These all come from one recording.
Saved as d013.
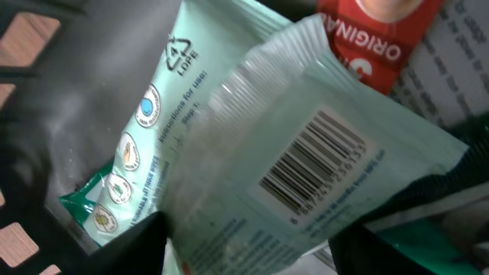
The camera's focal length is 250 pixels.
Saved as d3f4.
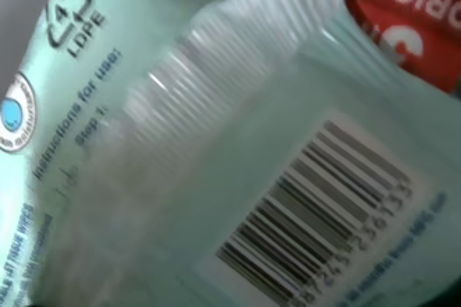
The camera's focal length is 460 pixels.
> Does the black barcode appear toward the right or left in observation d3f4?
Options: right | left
right
